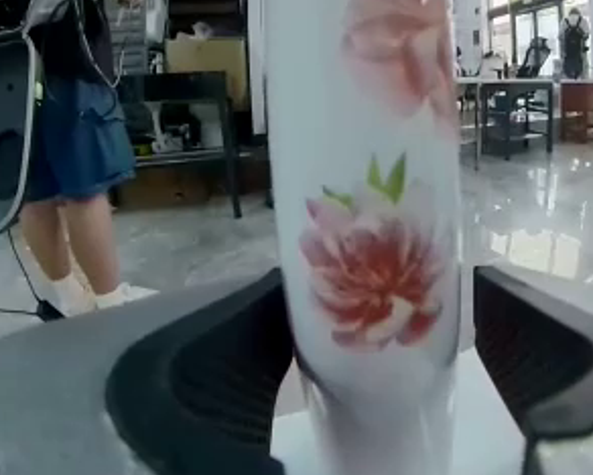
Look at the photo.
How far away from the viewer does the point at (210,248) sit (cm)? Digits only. 162.0
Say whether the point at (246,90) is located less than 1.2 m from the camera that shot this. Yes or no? no
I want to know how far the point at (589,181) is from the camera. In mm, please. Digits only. 1573
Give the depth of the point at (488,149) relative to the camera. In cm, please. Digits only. 265.9
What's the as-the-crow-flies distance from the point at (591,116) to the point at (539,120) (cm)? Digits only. 86.7
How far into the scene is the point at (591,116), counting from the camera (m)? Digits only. 2.454
